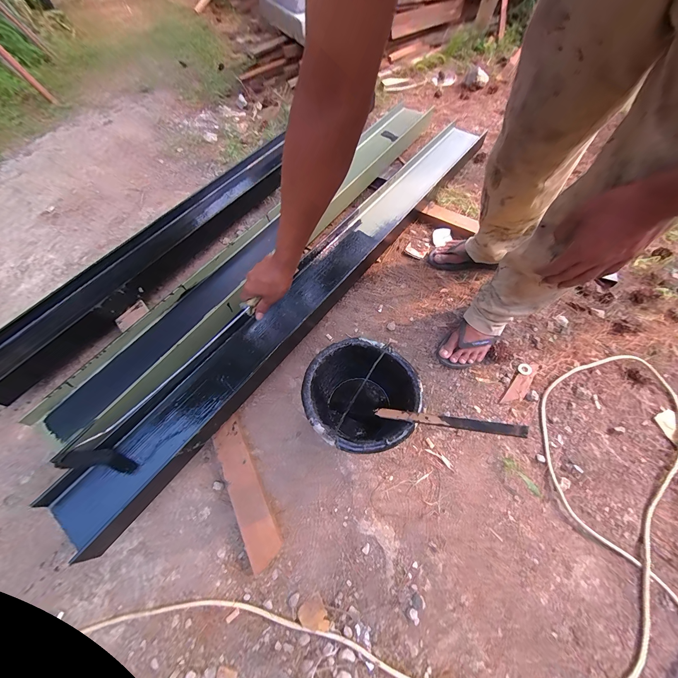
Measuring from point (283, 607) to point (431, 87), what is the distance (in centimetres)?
234.6

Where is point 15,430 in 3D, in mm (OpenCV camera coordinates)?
(-882, 250, 775)

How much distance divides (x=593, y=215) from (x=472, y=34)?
2204mm

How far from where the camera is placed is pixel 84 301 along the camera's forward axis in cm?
86.7

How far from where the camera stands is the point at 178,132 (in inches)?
58.42

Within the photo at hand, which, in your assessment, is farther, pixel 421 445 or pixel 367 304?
pixel 367 304

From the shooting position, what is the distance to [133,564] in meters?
0.62

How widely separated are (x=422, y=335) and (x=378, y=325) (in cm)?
13.6

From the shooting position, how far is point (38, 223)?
3.841 ft

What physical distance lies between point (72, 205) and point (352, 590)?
1713 millimetres

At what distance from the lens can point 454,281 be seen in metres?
0.94

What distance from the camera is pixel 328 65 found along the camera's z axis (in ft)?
0.94

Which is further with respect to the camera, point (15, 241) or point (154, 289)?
point (15, 241)

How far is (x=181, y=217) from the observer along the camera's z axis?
100.2 cm

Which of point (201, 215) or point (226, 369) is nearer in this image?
point (226, 369)

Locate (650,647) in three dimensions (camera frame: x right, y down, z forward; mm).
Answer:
(582, 575, 531)

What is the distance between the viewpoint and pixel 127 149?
4.703 ft

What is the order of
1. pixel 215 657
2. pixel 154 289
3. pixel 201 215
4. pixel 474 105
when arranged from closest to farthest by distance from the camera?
pixel 215 657 → pixel 154 289 → pixel 201 215 → pixel 474 105

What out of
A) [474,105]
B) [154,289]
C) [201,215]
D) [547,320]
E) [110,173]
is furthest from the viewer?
[474,105]

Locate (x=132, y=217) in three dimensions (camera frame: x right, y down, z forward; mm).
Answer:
(-827, -485, 1142)

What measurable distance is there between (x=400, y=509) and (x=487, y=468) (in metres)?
0.23

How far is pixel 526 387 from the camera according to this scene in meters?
0.75

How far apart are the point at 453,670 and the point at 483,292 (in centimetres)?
79.6
